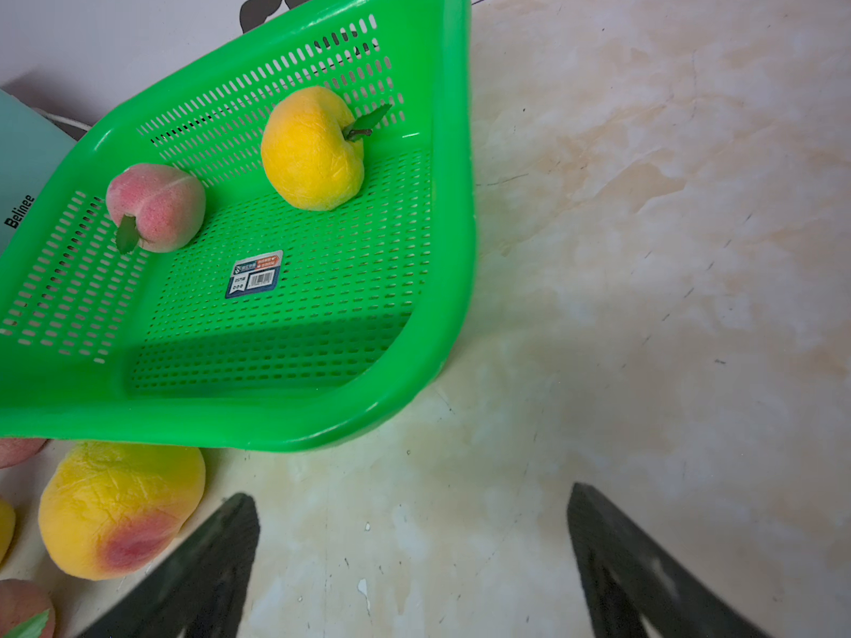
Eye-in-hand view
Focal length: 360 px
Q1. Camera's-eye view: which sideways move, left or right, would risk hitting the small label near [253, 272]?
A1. Left

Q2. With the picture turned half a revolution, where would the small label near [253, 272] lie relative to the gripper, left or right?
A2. Right

